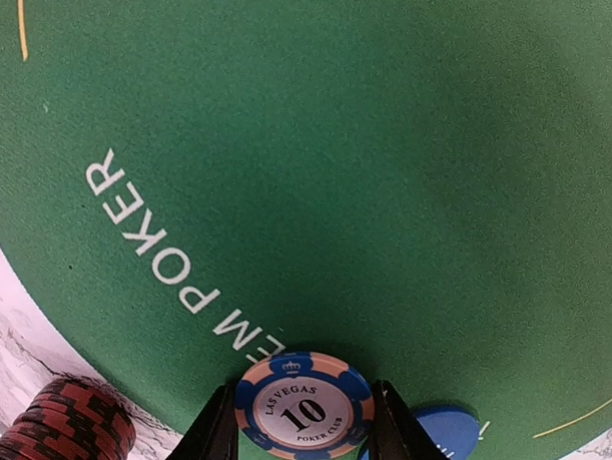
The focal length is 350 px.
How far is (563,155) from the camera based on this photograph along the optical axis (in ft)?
0.266

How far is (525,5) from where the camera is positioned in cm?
6.8

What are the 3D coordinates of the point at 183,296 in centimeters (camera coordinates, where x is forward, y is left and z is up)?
(8.4, 3.1, -1.7)

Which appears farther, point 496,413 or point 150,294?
point 496,413

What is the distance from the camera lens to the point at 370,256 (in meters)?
0.085

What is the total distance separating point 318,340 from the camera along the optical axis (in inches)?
3.55

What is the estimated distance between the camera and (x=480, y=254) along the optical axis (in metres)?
0.087

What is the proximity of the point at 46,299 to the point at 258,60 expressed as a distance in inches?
3.55

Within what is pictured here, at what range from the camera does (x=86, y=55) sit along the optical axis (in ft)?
0.215

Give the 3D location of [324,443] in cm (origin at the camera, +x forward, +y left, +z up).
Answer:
(8.5, -0.5, -6.0)

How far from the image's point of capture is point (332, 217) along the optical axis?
0.266 feet

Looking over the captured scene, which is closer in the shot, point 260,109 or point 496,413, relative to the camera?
point 260,109

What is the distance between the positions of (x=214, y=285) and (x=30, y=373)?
0.291 ft

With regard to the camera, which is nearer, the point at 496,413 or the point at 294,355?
the point at 294,355

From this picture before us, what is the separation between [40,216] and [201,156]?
0.167ft

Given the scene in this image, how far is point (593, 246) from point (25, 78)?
18.2 cm

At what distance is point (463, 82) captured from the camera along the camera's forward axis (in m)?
0.074

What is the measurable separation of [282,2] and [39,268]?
3.81 inches

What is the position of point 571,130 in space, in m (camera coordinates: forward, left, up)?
(0.079, -0.079, 0.029)

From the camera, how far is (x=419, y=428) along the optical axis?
0.067m
